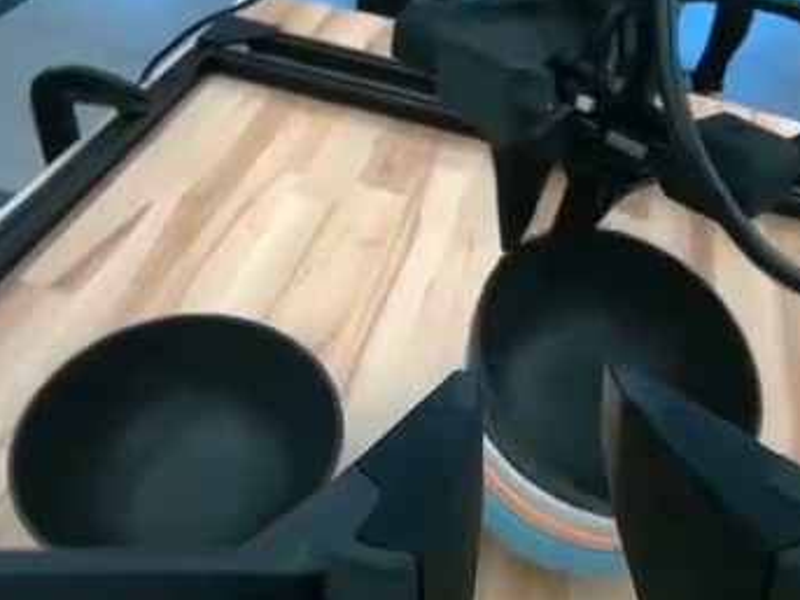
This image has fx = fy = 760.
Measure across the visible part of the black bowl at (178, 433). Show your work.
True size ≈ 15.0 cm
Edge pixels: (17, 431), (341, 431)
Apparent size = 341 − 17 = 324 px
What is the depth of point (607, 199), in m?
0.34
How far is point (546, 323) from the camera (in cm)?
38.3
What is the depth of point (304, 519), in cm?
6.4
